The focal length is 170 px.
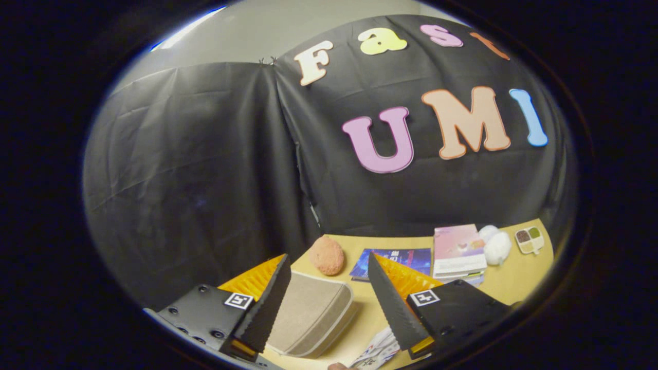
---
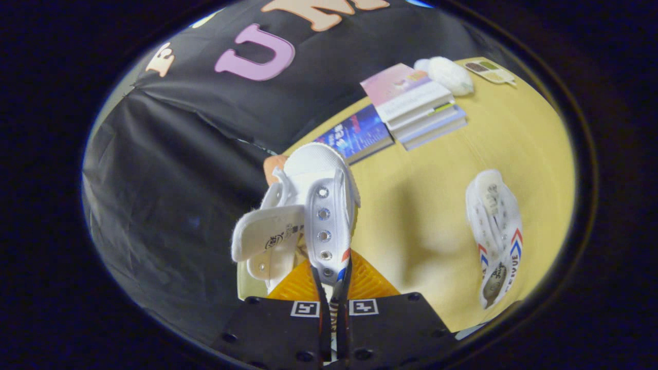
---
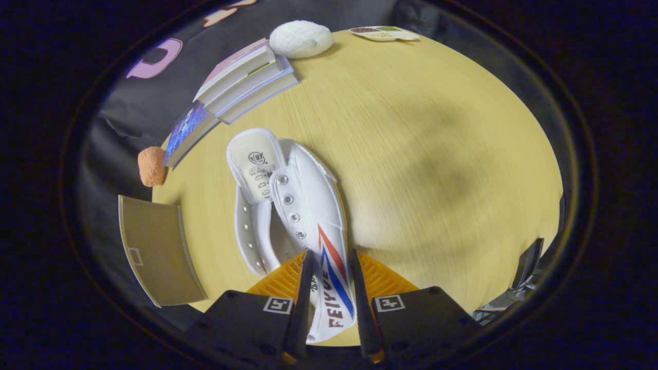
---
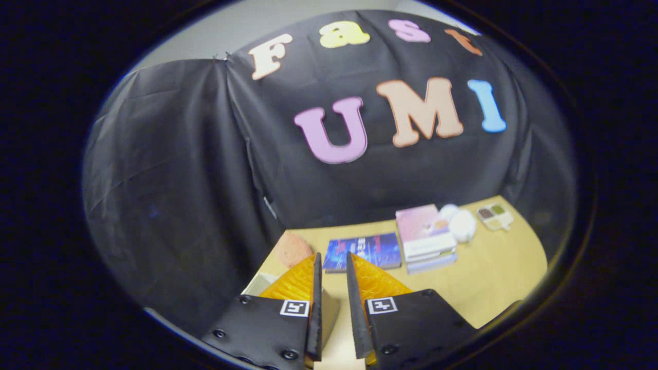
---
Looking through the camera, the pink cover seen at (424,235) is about forty-five centimetres away.
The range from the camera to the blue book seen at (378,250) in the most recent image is fifty-two centimetres.
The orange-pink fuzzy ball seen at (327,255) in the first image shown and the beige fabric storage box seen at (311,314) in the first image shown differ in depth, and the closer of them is the beige fabric storage box.
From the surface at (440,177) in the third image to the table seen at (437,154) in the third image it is three centimetres.
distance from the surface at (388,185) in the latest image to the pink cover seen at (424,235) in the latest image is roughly thirty-six centimetres
